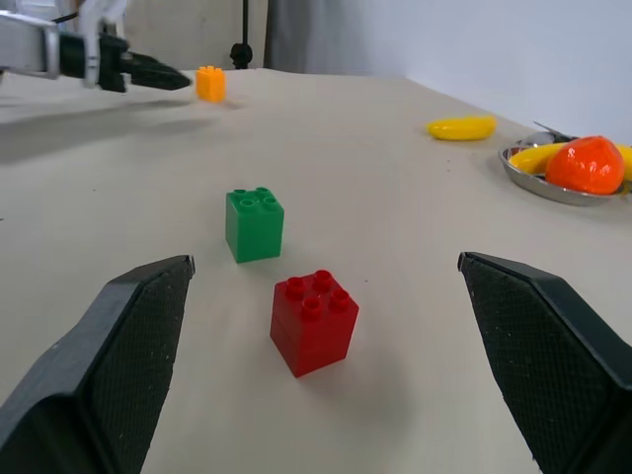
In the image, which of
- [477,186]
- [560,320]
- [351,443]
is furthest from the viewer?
[477,186]

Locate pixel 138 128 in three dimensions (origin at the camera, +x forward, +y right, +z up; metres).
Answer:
(0.438, -0.194, 0.119)

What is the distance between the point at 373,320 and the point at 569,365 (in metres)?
0.17

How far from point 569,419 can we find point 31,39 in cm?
51.6

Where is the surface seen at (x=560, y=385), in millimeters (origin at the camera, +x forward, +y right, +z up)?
(65, 42, -26)

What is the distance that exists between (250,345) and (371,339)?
0.07 meters

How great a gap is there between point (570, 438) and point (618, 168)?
0.46 meters

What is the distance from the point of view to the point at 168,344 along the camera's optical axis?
8.4 centimetres

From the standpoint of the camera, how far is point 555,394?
0.217 ft

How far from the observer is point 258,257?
10.58 inches

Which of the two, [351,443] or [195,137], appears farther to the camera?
[195,137]

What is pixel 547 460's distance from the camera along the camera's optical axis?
0.224 feet

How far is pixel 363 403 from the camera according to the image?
0.18 metres

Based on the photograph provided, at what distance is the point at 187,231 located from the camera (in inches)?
11.28

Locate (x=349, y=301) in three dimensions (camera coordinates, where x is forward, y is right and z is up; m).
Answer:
(0.192, 0.019, -0.033)

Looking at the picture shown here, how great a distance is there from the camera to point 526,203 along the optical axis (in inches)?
15.92

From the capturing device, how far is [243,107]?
56.3 cm

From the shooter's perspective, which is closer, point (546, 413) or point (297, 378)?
point (546, 413)

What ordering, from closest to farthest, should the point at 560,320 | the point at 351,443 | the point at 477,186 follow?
the point at 560,320
the point at 351,443
the point at 477,186

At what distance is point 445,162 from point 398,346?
323mm

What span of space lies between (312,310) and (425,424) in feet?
0.24

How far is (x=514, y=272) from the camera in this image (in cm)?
8.0

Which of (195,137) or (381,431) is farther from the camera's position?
(195,137)
